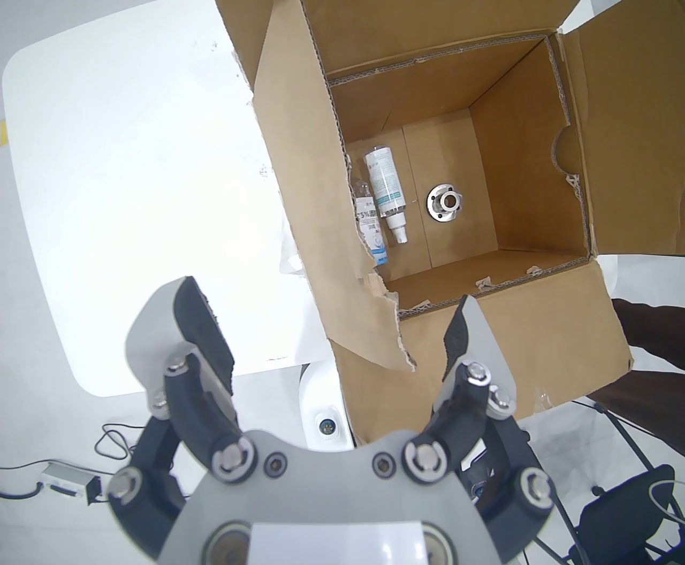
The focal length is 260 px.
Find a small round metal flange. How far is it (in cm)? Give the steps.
Pixel: (445, 200)
Edge pixels: (444, 184), (444, 222)
Apparent span = 222 − 184 = 38 px
Real span ≈ 5.8 cm
Depth = focal length × real span ÷ apparent span = 260 × 5.8 ÷ 38 = 39.7 cm
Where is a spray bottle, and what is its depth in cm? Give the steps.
Pixel: (386, 188)
Edge pixels: (375, 146), (401, 243)
Apparent span = √((401 − 375)² + (243 − 146)²) = 100 px
Real span ≈ 14.3 cm
Depth = focal length × real span ÷ apparent span = 260 × 14.3 ÷ 100 = 37.2 cm
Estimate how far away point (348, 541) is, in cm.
4.3
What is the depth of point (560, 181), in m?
0.27
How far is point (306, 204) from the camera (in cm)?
20.0
